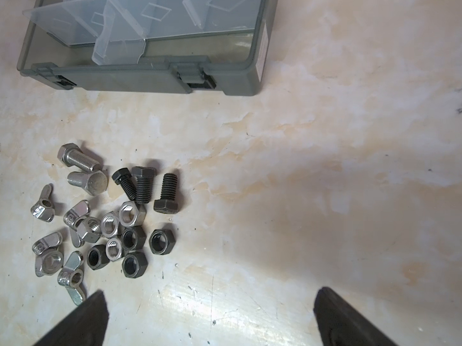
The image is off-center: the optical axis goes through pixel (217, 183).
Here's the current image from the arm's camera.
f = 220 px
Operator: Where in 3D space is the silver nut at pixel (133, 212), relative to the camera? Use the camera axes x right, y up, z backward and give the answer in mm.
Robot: [-81, -33, -224]
